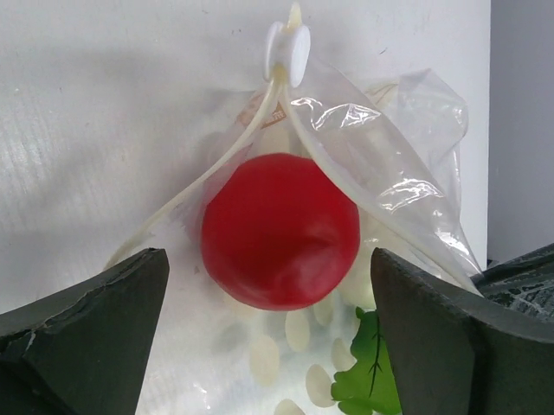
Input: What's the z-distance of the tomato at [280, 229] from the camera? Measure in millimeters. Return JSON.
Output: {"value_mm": 166}
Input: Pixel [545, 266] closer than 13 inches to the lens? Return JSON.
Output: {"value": true}
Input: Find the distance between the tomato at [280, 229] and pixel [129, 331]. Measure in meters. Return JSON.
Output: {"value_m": 0.077}
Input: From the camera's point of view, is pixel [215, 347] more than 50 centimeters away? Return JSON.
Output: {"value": false}
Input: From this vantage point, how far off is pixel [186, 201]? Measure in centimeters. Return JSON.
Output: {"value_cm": 20.3}
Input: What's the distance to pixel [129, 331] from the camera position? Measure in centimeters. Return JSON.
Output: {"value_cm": 11.0}
